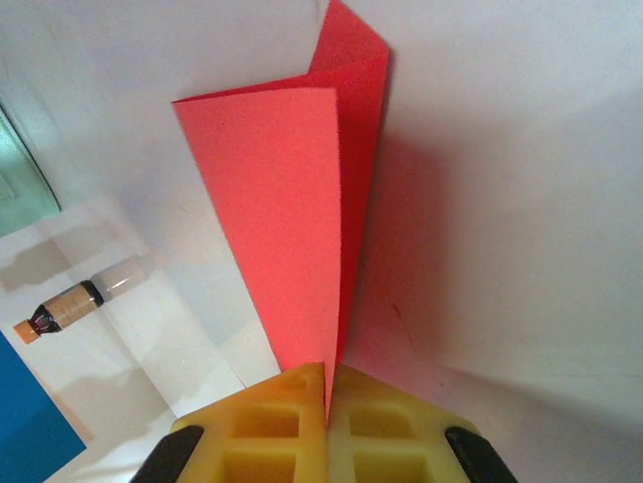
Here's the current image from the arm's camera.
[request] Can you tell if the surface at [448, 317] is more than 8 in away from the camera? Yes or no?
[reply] no
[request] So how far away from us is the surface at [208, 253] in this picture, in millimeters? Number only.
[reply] 171
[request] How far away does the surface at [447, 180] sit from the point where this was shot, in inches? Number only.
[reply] 2.7
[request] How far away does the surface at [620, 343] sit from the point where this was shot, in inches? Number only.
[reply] 2.5
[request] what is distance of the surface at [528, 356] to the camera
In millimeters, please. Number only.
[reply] 76
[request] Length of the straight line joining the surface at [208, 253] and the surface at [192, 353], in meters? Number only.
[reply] 0.167
